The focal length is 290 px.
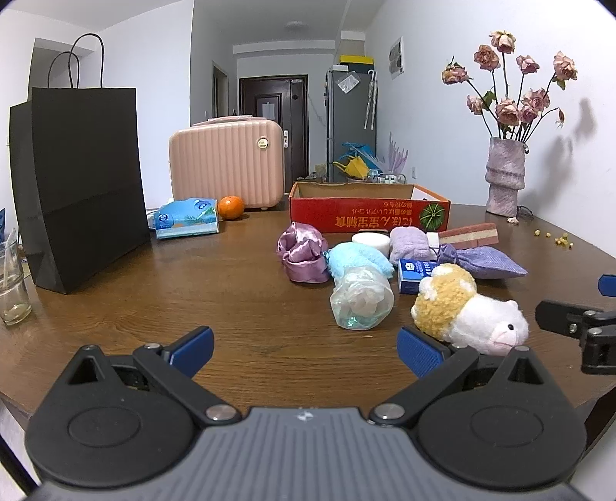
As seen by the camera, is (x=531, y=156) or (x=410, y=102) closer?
(x=531, y=156)

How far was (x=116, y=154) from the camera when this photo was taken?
1.378 ft

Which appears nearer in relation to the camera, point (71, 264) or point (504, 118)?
point (71, 264)

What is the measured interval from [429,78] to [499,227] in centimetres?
145.3

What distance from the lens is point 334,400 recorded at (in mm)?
196

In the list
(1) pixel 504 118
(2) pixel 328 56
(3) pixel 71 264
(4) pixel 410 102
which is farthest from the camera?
(2) pixel 328 56

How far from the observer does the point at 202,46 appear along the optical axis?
8.135 ft

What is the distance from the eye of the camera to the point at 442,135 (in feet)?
4.92

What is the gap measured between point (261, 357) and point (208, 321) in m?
0.08

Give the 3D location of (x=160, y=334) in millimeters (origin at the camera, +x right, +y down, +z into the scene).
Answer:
(-152, 80, 266)

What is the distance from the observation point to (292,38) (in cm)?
360.1

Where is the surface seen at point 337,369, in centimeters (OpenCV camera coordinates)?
(2.6, 9.3, 22.9)

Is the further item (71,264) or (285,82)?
(285,82)

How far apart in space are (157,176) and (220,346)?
119.49 inches

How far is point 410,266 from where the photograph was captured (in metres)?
0.35

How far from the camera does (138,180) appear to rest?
49.3 cm

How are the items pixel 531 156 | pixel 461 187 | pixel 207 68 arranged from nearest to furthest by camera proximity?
1. pixel 531 156
2. pixel 461 187
3. pixel 207 68

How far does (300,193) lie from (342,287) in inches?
20.33

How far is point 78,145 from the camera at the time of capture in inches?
12.78

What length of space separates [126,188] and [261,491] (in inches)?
22.40

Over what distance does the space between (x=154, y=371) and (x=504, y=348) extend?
24.3 cm

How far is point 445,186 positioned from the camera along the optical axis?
1542 mm

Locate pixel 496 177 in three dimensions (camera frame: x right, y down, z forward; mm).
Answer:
(570, -240, 704)
